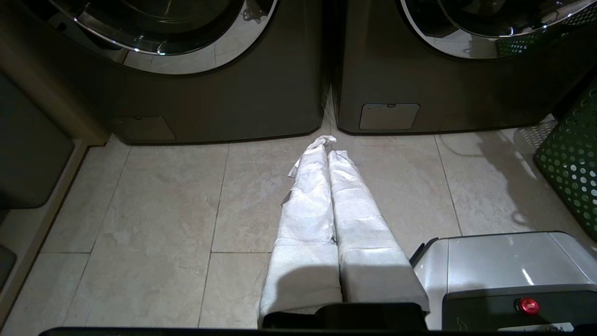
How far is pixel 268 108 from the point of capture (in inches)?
34.87

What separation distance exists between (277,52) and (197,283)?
0.62 meters

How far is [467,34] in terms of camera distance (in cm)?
66.9

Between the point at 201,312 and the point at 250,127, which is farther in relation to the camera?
the point at 250,127

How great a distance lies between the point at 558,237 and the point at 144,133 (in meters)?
1.08

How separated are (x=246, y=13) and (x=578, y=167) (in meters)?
0.89

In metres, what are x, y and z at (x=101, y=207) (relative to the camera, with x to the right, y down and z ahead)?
(-0.600, 0.109, 0.917)

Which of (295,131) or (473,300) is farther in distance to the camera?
(295,131)

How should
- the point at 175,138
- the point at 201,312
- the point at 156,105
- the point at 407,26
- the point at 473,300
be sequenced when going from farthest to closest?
the point at 175,138, the point at 156,105, the point at 201,312, the point at 407,26, the point at 473,300

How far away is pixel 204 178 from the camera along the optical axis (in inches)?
37.59

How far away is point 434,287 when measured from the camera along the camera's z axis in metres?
0.51

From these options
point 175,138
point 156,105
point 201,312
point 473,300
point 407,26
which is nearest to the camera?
point 473,300

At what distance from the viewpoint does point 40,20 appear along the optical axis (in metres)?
0.63

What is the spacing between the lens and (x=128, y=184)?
0.96 m

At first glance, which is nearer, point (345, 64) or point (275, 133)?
point (345, 64)

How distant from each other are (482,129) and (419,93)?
317mm

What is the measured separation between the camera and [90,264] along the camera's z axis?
82.5 centimetres

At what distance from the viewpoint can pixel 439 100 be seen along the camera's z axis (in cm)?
85.4

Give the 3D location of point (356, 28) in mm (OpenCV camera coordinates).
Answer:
(133, -327, 685)

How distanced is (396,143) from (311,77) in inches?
14.50

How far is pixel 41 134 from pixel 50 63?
0.23m

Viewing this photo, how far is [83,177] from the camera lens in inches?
38.50

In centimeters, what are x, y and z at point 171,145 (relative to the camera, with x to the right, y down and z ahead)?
(-43.4, -9.2, 103.2)
